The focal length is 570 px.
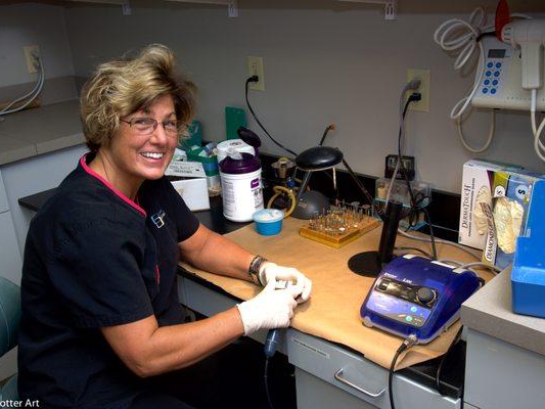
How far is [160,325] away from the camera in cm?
134

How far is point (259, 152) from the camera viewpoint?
208cm

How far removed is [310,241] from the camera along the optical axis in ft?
5.21

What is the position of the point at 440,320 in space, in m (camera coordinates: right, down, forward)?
(0.32, 0.22, 1.11)

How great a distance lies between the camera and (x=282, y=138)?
79.6 inches

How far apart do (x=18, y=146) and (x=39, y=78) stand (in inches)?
32.2

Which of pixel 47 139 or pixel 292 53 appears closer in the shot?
pixel 292 53

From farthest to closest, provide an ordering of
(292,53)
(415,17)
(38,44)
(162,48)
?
(38,44) > (292,53) > (415,17) > (162,48)

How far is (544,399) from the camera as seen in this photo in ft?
3.03

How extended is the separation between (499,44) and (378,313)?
722 millimetres

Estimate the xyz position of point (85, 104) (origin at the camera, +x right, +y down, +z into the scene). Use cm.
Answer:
(-40, -22, 123)

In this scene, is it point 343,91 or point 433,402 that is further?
point 343,91

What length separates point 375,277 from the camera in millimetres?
1368

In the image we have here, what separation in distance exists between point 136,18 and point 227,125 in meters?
0.65

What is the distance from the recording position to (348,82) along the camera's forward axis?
176cm

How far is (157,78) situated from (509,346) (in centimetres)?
85

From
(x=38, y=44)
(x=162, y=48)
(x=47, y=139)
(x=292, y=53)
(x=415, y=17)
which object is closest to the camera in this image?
(x=162, y=48)

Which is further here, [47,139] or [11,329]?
[47,139]

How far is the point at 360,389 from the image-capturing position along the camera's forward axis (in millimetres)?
1156

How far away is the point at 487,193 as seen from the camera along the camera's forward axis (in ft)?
4.50

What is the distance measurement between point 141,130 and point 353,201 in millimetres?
794

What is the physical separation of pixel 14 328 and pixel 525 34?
1.36 metres

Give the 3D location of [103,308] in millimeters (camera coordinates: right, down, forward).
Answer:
(-329, 202, 1113)
